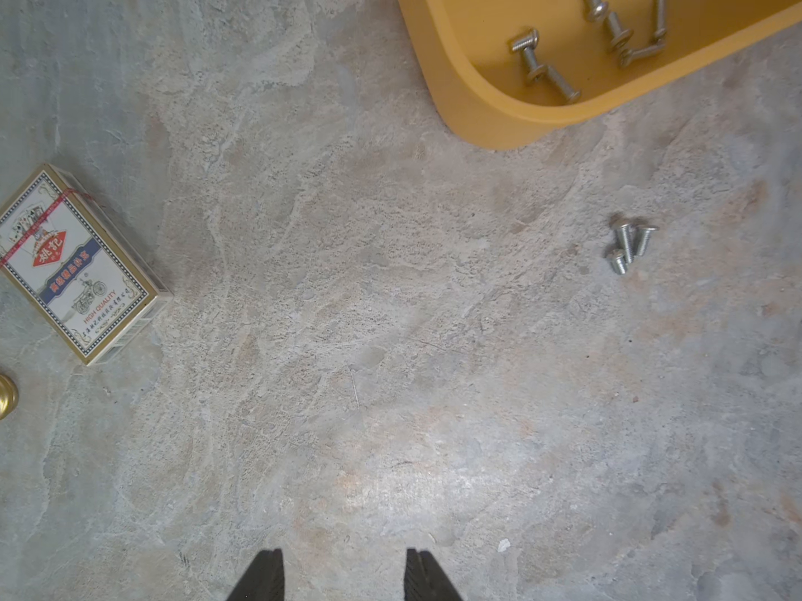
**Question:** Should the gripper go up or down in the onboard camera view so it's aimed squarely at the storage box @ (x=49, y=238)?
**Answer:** up

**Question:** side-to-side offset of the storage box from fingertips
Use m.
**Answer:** left: 0.160 m

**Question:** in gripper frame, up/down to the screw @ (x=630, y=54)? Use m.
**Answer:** up: 0.126 m

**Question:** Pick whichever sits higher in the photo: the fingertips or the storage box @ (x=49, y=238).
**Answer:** the storage box @ (x=49, y=238)

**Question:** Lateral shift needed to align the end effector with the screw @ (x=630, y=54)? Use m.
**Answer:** right: 0.144 m

